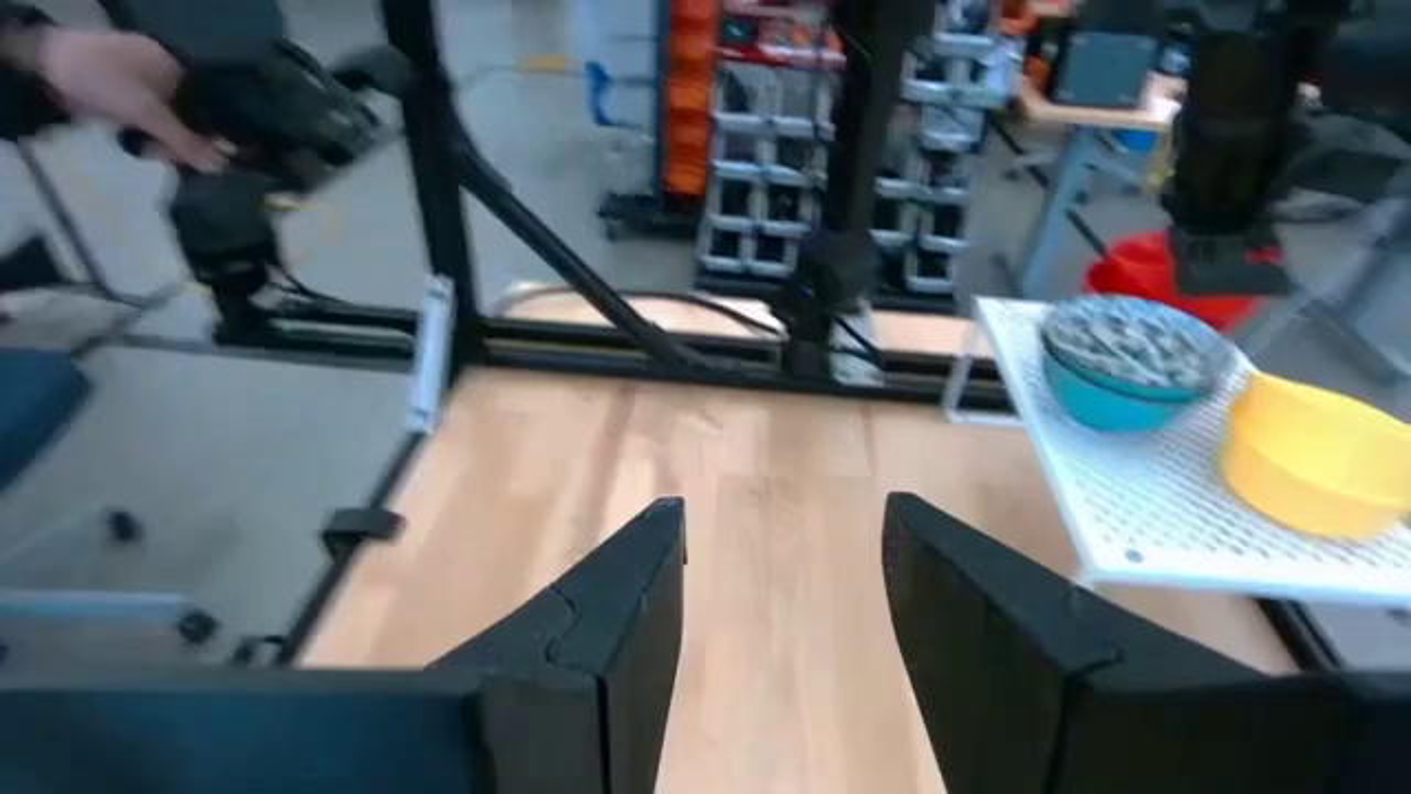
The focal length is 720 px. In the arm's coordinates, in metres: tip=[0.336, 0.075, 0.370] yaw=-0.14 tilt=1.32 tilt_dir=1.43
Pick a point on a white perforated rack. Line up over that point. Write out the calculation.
White perforated rack: at (1169, 532)
Where the gripper would land: below the image
Gap right in the image ≈ 0.279 m
Gap up in the image ≈ 0.238 m
Image right, in the arm's axes = (cos(yaw), sin(yaw)) = (cos(-0.14), sin(-0.14)) = (0.990, -0.140)
Image up, in the arm's axes = (-sin(yaw), cos(yaw)) = (0.140, 0.990)
Move = gap right · image right + gap up · image up = 0.279 · (0.990, -0.140) + 0.238 · (0.140, 0.990) = (0.310, 0.197) m
New position = tip + move = (0.336, 0.075) + (0.310, 0.197) = (0.646, 0.272) m
Distance to move = √(0.310² + 0.197²) = 0.367 m
Already lined up (within 0.02 m)? 0.367 ≥ 0.02, so no
